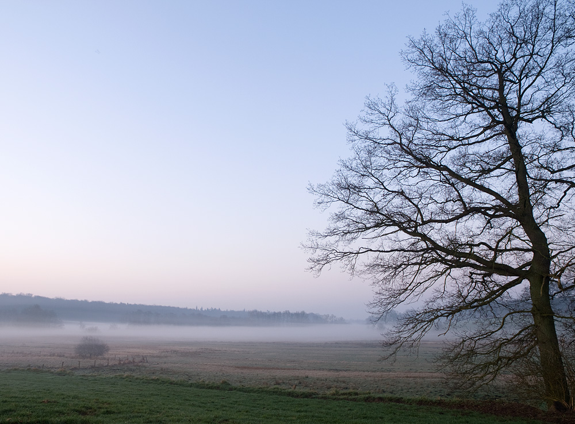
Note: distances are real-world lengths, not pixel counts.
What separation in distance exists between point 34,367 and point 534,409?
31248 mm

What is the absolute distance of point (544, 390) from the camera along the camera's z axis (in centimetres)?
1134

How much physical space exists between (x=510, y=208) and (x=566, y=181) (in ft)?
5.65

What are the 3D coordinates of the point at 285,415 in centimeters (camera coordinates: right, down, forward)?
(-7, 666, 1234)

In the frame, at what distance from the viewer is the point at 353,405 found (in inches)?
574

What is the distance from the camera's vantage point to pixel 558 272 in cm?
1062

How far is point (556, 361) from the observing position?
11.0m

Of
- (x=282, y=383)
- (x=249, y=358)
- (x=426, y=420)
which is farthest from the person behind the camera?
(x=249, y=358)

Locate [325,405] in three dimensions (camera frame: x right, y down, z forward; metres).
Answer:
(1.46, 7.53, 14.61)

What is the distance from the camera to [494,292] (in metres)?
12.4

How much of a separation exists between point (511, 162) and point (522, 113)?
5.56 ft

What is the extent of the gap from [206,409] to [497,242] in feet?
36.3

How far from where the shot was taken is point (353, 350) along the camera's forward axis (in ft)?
242

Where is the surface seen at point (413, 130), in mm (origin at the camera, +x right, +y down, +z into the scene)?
(4631, -2999, 13883)

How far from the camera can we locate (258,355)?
60312 millimetres

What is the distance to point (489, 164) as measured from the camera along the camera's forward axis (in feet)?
42.0

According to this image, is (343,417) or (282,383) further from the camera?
(282,383)

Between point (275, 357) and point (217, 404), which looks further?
point (275, 357)

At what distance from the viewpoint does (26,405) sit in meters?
10.8

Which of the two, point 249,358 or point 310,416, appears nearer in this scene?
point 310,416

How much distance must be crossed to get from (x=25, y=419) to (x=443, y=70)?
1637 centimetres

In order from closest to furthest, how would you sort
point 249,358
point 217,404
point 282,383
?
point 217,404 → point 282,383 → point 249,358

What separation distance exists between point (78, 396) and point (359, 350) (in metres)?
67.6
